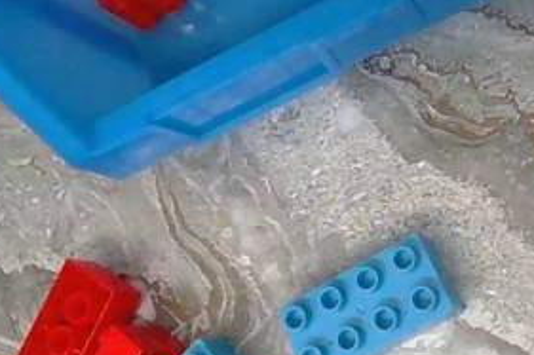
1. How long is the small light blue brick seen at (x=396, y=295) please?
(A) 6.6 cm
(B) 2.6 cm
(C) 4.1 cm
(A)
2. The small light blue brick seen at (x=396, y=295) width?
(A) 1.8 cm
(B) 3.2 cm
(B)
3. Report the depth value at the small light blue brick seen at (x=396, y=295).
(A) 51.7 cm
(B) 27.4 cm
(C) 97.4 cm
(B)
